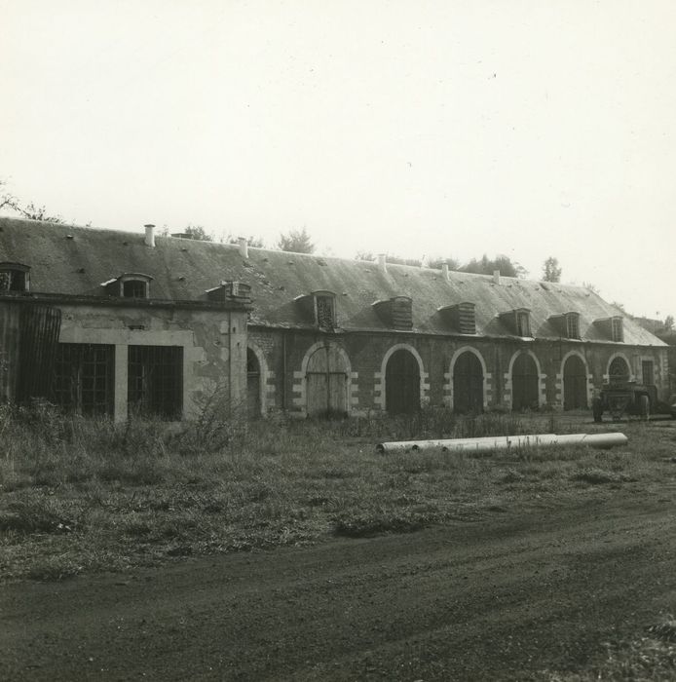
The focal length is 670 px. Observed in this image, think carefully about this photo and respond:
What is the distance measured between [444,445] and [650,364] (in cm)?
2511

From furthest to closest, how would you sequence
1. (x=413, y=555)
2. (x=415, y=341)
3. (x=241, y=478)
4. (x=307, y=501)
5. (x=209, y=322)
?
(x=415, y=341)
(x=209, y=322)
(x=241, y=478)
(x=307, y=501)
(x=413, y=555)

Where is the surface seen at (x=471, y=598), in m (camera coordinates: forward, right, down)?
(4.37, 0.87, 1.67)

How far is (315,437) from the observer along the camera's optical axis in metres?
15.1

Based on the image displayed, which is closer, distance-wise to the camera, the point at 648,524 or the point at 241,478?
the point at 648,524

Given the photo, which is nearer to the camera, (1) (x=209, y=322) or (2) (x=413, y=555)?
(2) (x=413, y=555)

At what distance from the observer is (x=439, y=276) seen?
3094 cm

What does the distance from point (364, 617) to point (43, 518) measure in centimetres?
379

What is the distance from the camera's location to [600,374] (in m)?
31.5

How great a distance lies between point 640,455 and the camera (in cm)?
1223

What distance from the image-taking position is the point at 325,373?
2358cm

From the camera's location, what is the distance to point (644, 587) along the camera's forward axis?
14.9ft

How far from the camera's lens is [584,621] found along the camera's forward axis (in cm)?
394

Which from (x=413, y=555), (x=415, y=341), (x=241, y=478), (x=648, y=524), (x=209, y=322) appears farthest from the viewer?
(x=415, y=341)

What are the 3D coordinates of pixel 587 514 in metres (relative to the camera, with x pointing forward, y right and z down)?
(7.09, 2.63, 1.83)

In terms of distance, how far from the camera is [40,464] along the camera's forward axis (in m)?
9.91

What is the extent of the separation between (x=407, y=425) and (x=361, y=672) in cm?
1367

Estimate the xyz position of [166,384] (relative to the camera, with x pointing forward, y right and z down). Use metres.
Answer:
(16.42, -4.19, 1.06)

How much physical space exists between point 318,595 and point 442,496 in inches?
157

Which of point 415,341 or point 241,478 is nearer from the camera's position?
point 241,478

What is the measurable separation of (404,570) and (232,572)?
129 centimetres

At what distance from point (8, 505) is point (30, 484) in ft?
4.89

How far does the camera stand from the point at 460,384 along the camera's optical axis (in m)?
27.0
